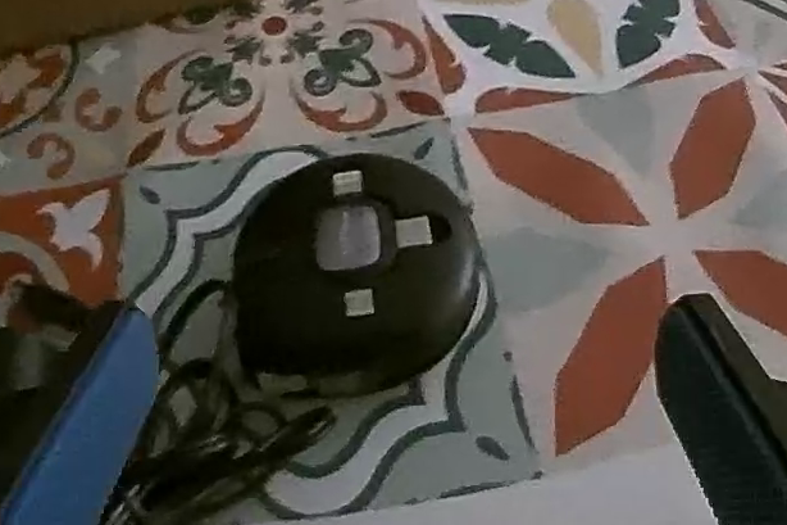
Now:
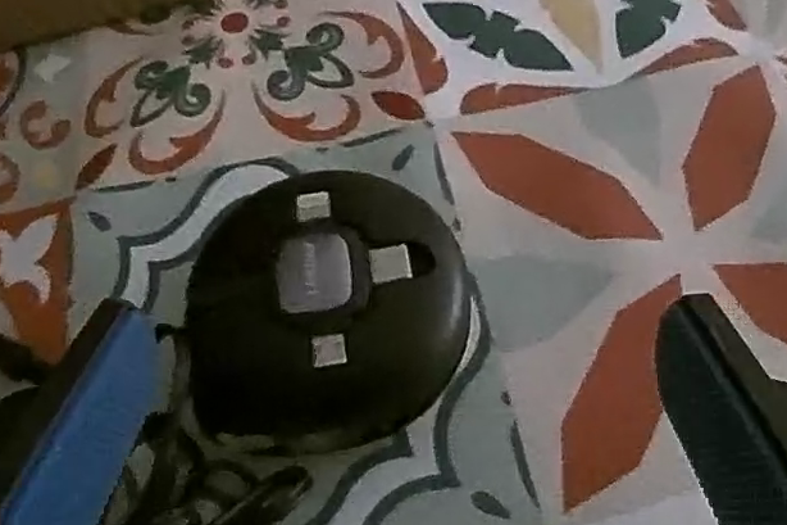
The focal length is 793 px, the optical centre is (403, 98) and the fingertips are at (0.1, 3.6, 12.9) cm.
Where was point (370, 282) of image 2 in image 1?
[396, 247]
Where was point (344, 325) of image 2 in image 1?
[372, 282]
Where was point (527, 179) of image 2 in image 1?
[532, 170]
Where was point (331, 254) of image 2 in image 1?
[362, 222]
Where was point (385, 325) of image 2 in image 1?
[403, 290]
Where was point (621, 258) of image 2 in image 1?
[612, 240]
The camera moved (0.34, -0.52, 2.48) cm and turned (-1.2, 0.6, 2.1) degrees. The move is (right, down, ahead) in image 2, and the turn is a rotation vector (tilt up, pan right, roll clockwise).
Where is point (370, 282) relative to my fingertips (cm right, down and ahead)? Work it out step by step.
Same point in image 1: (396, 247)
Lens distortion: small
Without the rotation = (396, 247) rotated by (1.2, -0.6, -2.1) degrees = (393, 230)
Shift in y = 230 - 282 = -52 px
Pixels from centre = 230 - 98 = 132 px
Depth = (focal length × move down - pixels from centre × move ahead) / shift = (793 × (-0.52) - 132 × 2.48) / (-52) = (-412.36 - 327.36) / (-52) = -739.72 / (-52) = 14.2 cm
Right of the camera = (x - centre x) × depth / focal length = (370 - 403) × 14.2 / 793 = -0.6 cm
Down from the camera = (y - centre y) × depth / focal length = (282 - 98) × 14.2 / 793 = 3.3 cm
From the fingertips = (right, down, depth) - fingertips = (-0.6, 3.3, 14.2) - (0.1, 3.6, 12.9) = (-0.7, -0.3, 1.3) cm
Between the fingers? maybe
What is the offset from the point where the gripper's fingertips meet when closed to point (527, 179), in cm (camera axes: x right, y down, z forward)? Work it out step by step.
Same point in image 1: (532, 170)
Lens distortion: small
Without the rotation = (532, 170) rotated by (1.2, -0.6, -2.1) degrees = (526, 149)
Shift in y = 149 - 179 = -30 px
Pixels from centre = 149 - 98 = 51 px
Depth = (focal length × move down - pixels from centre × move ahead) / shift = (793 × (-0.52) - 51 × 2.48) / (-30) = (-412.36 - 126.48) / (-30) = -538.84 / (-30) = 18.0 cm
Right of the camera = (x - centre x) × depth / focal length = (527 - 403) × 18.0 / 793 = 2.8 cm
Down from the camera = (y - centre y) × depth / focal length = (179 - 98) × 18.0 / 793 = 1.8 cm
From the fingertips = (right, down, depth) - fingertips = (2.8, 1.8, 18.0) - (0.1, 3.6, 12.9) = (2.7, -1.8, 5.1) cm
Between the fingers? no
